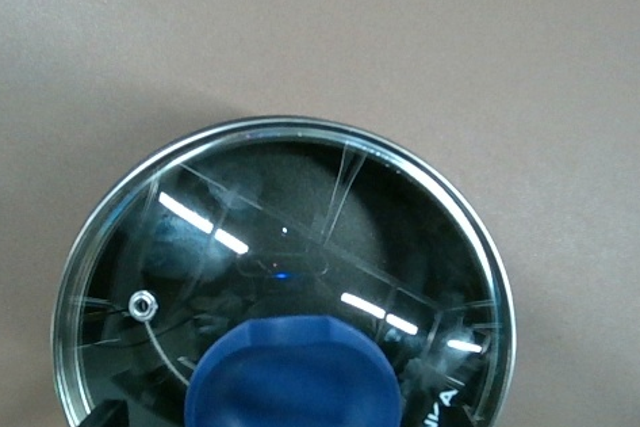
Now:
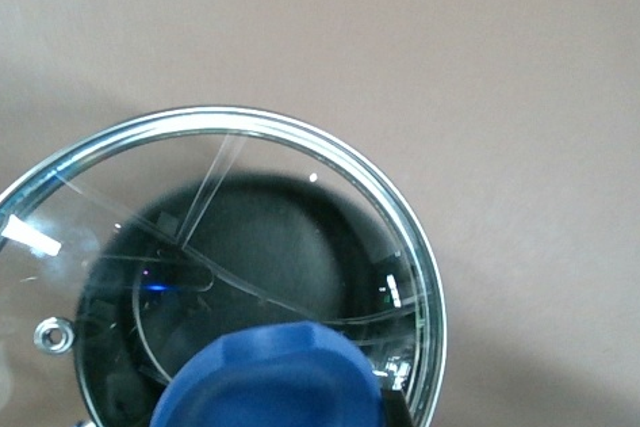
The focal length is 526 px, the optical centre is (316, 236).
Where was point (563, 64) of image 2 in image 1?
out of view
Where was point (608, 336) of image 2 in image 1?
out of view
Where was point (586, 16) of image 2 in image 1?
out of view
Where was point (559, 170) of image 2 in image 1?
out of view
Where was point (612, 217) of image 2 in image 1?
out of view
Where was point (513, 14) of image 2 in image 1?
out of view
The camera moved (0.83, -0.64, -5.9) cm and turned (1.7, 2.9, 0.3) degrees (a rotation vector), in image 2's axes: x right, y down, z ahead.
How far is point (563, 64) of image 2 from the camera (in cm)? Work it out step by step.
Same point in image 1: out of view, so can't triangulate
Depth by eye ≈ 33.7 cm
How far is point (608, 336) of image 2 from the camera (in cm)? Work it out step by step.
Same point in image 1: out of view, so can't triangulate
Depth by eye ≈ 36.3 cm
